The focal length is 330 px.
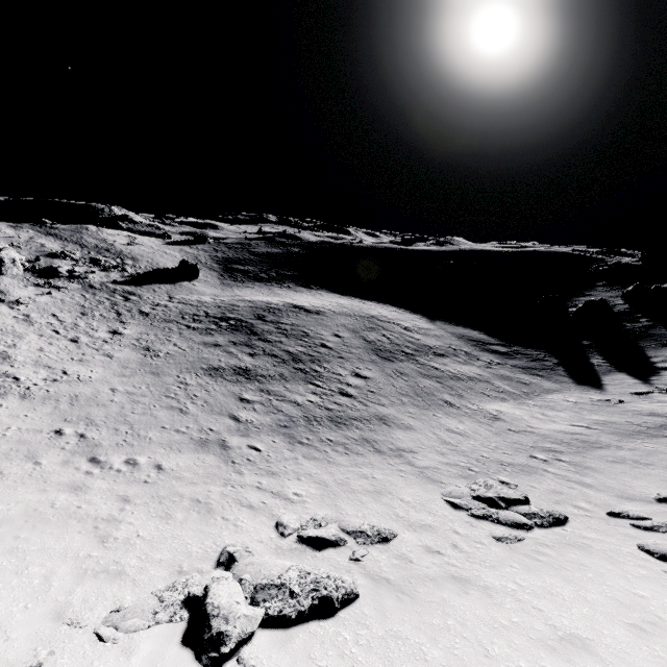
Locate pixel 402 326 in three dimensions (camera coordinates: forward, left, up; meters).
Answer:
(36.62, -7.61, 0.74)

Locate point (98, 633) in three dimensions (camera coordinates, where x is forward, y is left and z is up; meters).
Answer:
(5.70, 4.02, -5.12)

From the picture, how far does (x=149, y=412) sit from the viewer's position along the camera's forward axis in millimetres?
16422

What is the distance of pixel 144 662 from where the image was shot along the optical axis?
5250 mm

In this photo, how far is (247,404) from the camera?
60.9 feet

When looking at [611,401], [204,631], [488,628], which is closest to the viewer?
[204,631]

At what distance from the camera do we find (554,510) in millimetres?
11180

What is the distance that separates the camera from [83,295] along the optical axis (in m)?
33.7

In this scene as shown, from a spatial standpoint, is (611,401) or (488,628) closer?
(488,628)

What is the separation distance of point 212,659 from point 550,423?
20.3m

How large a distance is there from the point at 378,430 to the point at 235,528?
9.56m

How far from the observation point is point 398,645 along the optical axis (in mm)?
5977

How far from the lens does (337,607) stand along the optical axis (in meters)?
6.83

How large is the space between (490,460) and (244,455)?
10928 millimetres

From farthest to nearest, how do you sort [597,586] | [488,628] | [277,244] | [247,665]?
1. [277,244]
2. [597,586]
3. [488,628]
4. [247,665]

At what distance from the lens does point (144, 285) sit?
41969 mm

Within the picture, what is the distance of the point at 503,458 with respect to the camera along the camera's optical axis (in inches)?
601

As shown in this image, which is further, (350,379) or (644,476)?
(350,379)

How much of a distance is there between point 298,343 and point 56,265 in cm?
3018

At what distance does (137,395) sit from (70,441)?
189 inches

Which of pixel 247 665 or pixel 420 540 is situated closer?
pixel 247 665

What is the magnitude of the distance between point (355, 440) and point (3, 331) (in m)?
24.7

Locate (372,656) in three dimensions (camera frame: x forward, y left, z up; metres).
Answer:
(5.73, -0.67, -5.54)
